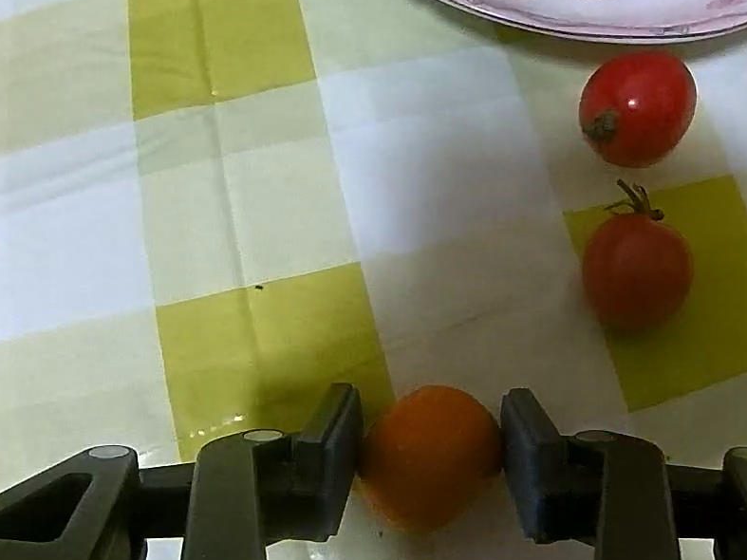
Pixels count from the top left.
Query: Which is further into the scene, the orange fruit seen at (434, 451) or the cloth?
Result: cloth
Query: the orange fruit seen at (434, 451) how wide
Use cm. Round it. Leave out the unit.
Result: 3
